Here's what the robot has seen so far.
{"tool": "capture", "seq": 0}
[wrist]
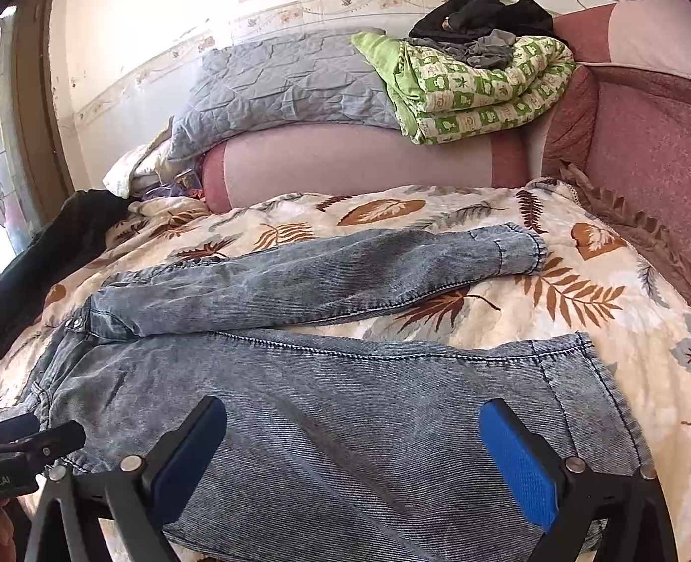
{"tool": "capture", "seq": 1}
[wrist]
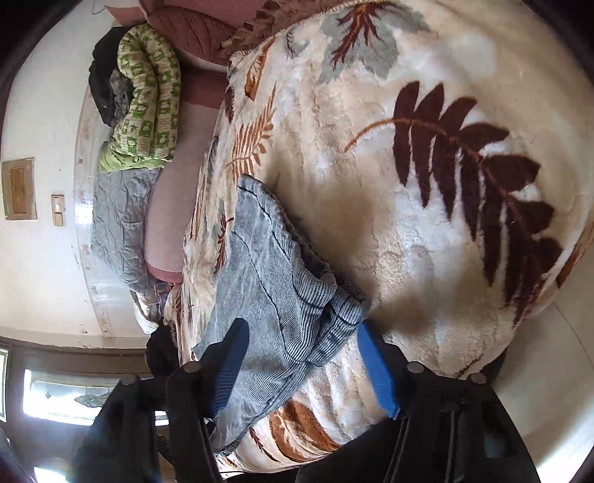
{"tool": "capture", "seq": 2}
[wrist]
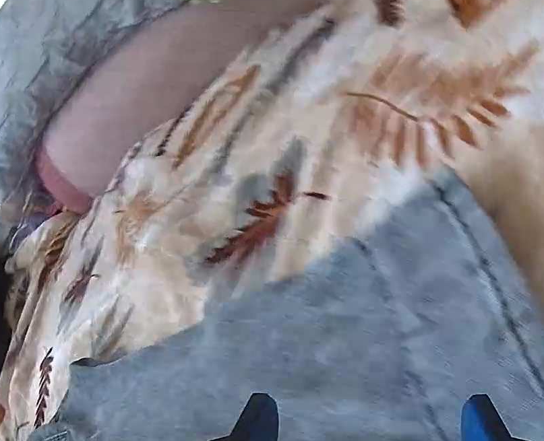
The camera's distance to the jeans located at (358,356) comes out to 7.5 inches.
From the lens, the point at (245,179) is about 15.0 inches away.
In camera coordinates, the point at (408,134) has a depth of 10.8 inches.
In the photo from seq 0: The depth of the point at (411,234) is 12.8 inches.
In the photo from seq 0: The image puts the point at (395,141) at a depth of 23.1 inches.
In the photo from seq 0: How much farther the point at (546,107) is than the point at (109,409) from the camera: 11.1 inches.
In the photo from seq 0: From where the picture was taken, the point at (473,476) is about 5.0 inches away.
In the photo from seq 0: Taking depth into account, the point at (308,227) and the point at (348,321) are 9.4 inches apart.
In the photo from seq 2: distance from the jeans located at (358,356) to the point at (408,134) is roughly 6.4 inches
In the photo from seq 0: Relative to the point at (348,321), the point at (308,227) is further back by 7.7 inches.
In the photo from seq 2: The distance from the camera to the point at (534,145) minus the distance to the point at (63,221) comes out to -24.2 inches.
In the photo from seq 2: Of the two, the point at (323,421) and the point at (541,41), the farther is the point at (541,41).
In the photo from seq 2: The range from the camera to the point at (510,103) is 9.0 inches.
